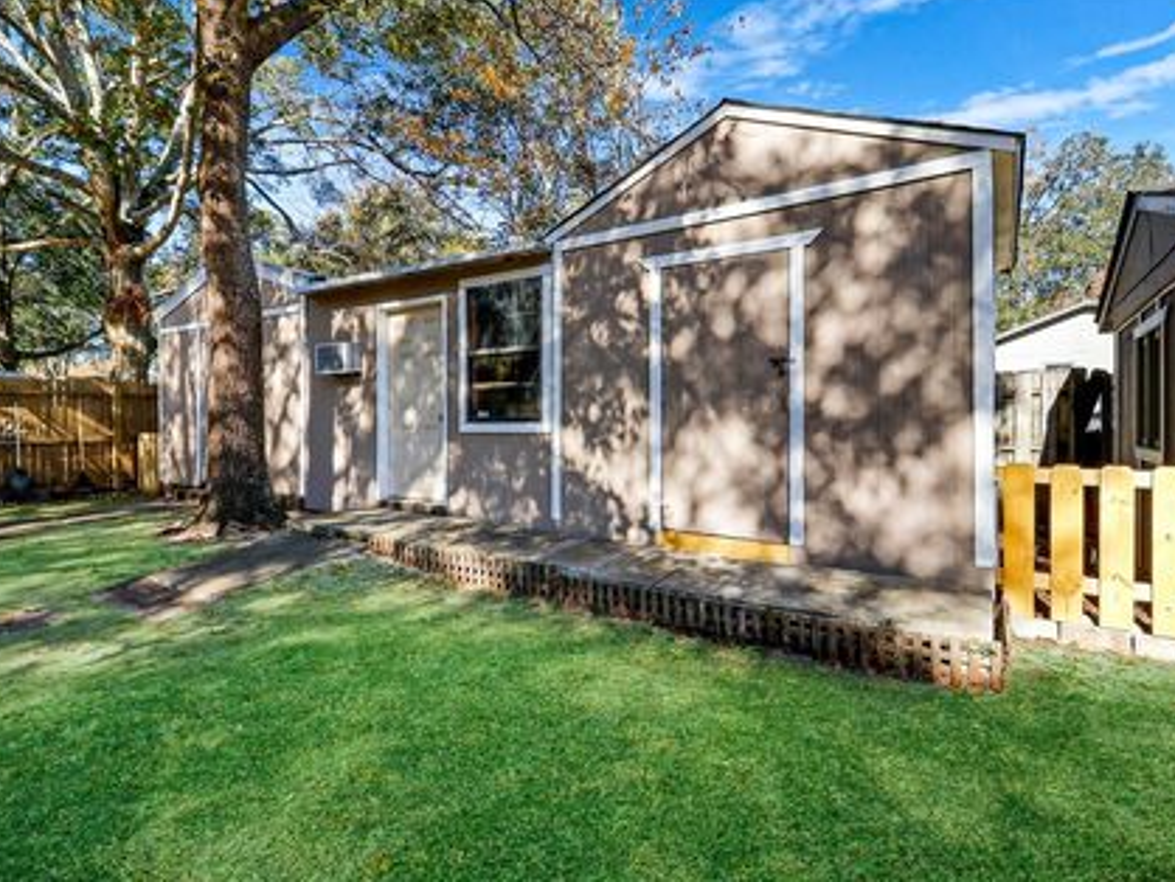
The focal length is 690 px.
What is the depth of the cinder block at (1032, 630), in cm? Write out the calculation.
Edge pixels: (1011, 627), (1058, 631)
Actual size: about 27.2 cm
Apparent size = sqrt((1058 - 1011)^2 + (631 - 627)^2) = 47 px
Distance from the camera = focal length * actual size / apparent size = 690 * 27.2 / 47 = 399.3 cm
